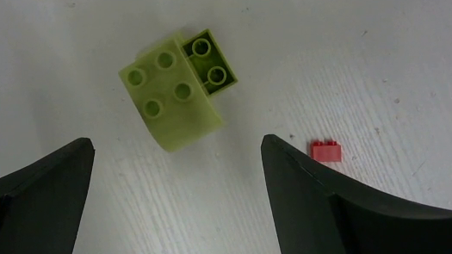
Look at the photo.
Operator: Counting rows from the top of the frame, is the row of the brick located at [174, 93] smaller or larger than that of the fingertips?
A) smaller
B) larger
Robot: A
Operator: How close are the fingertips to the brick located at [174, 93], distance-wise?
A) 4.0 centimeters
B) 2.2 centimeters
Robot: B
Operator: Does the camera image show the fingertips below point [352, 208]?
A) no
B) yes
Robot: A
